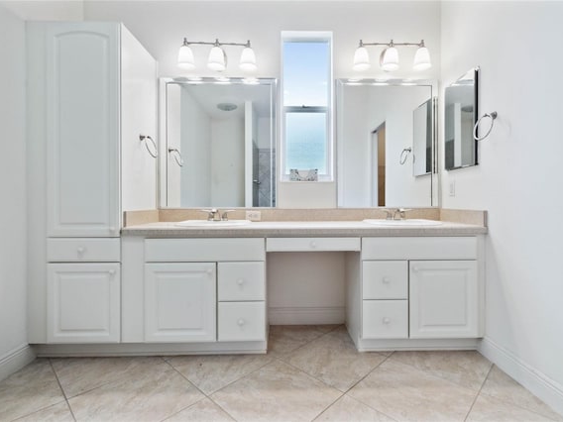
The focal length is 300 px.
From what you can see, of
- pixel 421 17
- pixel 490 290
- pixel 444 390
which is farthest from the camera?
pixel 421 17

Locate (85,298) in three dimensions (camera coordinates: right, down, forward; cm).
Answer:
(-107, 48, 169)

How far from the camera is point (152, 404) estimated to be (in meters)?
1.36

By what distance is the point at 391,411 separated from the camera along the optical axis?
1.26 meters

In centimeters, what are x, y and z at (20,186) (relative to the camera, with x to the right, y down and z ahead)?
(-139, -13, 167)

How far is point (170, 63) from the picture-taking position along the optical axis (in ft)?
7.33

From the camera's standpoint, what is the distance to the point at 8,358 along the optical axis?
160cm

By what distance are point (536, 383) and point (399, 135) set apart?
1645 millimetres

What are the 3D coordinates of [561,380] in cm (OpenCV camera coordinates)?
(117, 71, 122)

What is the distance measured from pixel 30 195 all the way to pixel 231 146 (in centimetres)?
121

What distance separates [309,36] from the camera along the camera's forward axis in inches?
87.9

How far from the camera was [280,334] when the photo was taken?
81.7 inches

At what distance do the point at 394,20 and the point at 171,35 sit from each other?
1.64 meters

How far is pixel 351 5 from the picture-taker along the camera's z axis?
2.21 metres

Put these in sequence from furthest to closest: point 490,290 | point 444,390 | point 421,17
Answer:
point 421,17, point 490,290, point 444,390

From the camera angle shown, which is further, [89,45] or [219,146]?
[219,146]

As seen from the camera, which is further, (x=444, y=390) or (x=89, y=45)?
(x=89, y=45)

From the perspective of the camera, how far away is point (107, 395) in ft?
4.68

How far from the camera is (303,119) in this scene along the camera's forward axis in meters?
2.25

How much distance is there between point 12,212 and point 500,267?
2581mm

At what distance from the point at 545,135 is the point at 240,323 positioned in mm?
1730

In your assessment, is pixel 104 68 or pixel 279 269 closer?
pixel 104 68

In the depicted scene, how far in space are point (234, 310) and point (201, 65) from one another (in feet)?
5.72
